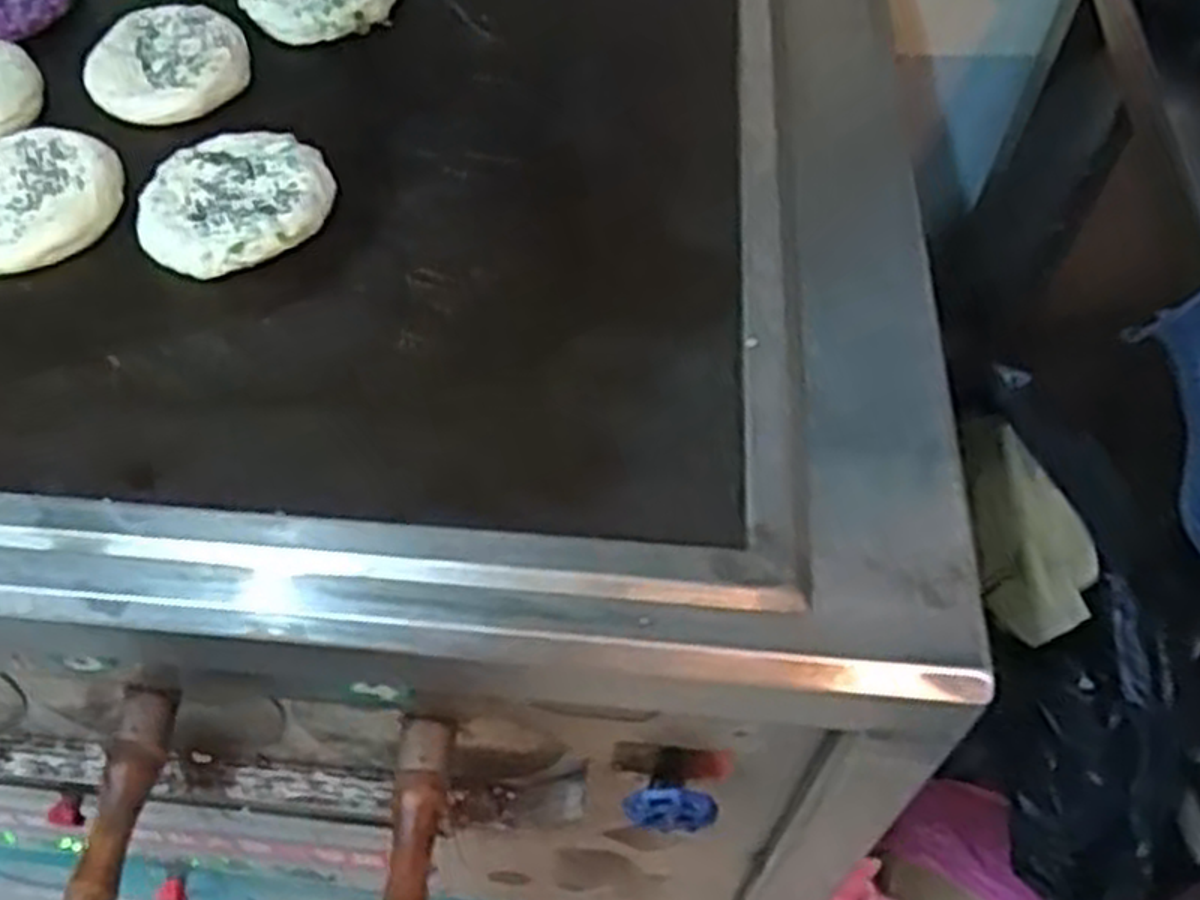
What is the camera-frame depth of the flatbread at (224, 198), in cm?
72.9
